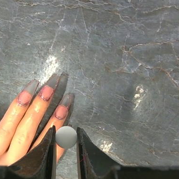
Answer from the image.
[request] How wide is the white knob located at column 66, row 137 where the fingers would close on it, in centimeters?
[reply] 1.7 cm
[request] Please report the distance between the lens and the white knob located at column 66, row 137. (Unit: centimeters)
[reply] 14.0 cm
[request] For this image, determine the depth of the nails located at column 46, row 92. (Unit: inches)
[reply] 6.2 in
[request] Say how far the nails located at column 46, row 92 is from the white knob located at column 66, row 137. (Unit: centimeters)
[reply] 4.2 cm
